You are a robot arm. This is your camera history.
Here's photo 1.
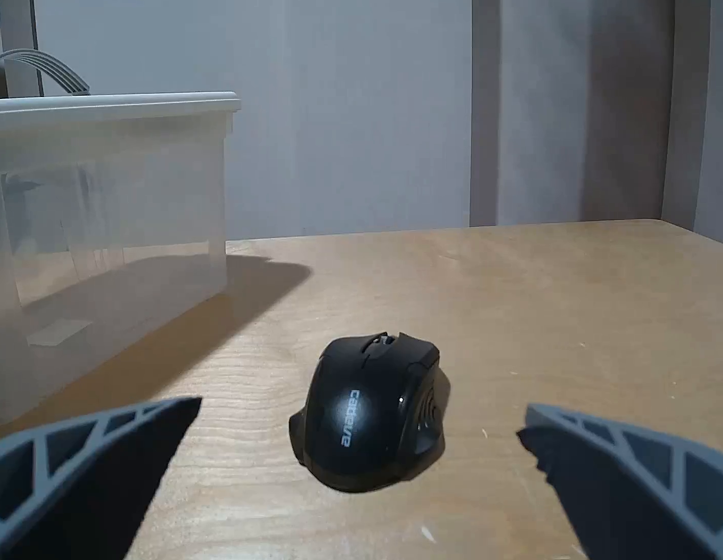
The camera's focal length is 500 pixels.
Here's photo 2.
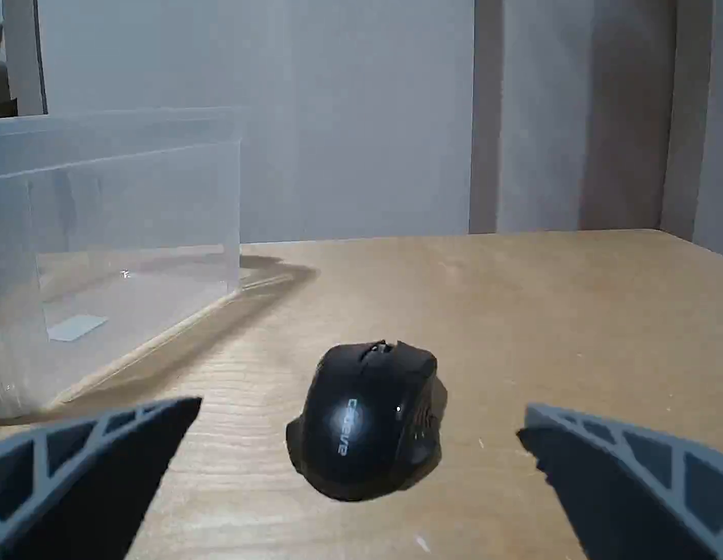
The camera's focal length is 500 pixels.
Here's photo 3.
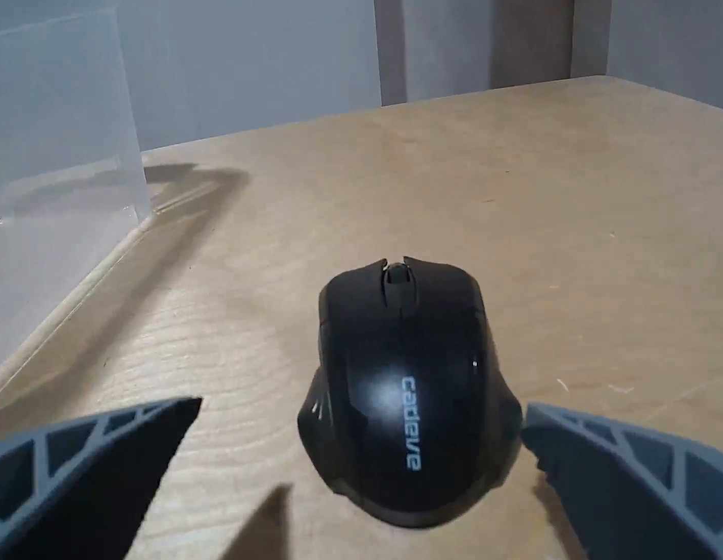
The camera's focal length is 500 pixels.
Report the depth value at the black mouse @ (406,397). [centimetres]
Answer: It's roughly 14.4 centimetres from the lens.
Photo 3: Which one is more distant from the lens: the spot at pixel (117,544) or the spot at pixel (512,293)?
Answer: The spot at pixel (512,293), it's more distant.
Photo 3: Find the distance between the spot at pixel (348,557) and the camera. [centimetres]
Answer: 13.7 centimetres.
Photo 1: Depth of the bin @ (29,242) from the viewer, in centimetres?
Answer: 25.0 centimetres from the camera.
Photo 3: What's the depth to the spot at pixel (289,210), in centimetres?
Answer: That's 33.0 centimetres.
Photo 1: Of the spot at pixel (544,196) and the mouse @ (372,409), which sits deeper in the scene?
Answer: The spot at pixel (544,196) is further.
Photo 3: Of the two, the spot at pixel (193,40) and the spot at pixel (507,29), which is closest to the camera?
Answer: The spot at pixel (193,40) is closer to the camera.
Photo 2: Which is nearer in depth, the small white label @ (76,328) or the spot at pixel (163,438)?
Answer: The spot at pixel (163,438) is closer to the camera.
